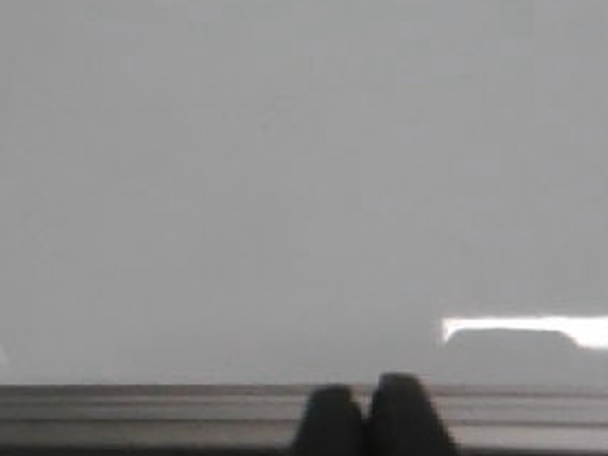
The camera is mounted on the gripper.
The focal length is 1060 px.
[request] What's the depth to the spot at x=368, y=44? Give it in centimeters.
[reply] The range from the camera to the spot at x=368, y=44 is 30.9cm.
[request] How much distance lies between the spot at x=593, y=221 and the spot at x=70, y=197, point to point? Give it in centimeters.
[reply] The direct distance between the spot at x=593, y=221 and the spot at x=70, y=197 works out to 15.4cm.
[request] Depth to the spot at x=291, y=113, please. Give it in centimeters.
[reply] The scene depth at the spot at x=291, y=113 is 31.1cm.
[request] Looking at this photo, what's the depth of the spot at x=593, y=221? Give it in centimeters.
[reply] Measured from the camera, the spot at x=593, y=221 is 29.1cm away.
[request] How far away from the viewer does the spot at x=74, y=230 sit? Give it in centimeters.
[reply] Along the camera's viewing axis, the spot at x=74, y=230 is 32.1cm out.
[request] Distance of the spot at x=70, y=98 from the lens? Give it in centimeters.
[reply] In this image, the depth of the spot at x=70, y=98 is roughly 32.6cm.
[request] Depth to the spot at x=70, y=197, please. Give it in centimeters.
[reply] The spot at x=70, y=197 appears at a camera distance of 32.2cm.
